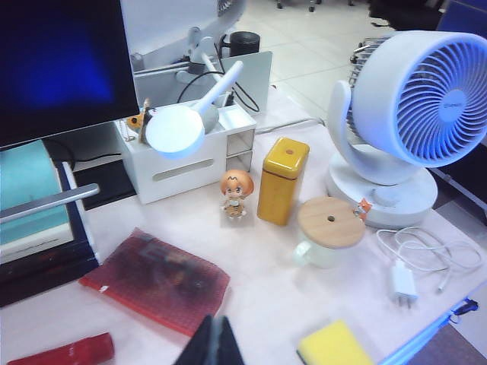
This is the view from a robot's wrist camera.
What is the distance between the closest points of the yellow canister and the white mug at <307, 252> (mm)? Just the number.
81
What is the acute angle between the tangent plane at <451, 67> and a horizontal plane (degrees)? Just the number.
65
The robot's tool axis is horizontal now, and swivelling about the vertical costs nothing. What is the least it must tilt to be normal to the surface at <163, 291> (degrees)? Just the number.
79
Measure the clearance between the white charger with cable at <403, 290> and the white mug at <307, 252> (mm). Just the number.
81
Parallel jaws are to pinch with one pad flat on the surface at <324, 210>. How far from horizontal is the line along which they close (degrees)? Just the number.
89
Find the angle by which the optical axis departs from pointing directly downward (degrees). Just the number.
48
